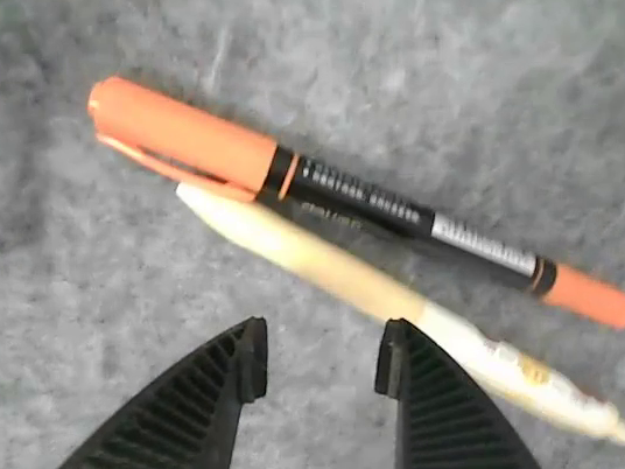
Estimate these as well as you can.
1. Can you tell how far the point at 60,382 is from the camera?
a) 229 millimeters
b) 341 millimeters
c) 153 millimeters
c
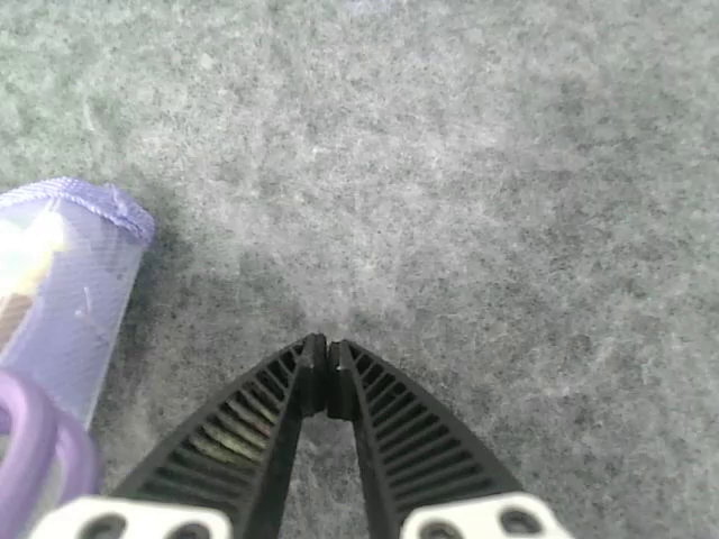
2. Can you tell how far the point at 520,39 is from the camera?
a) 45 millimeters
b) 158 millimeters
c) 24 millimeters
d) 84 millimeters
b
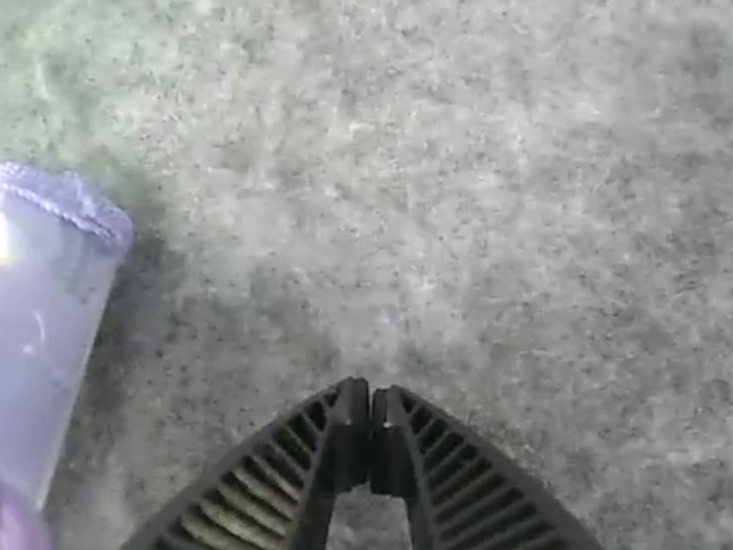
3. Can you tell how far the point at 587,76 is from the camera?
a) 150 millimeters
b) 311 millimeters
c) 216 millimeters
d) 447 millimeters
a
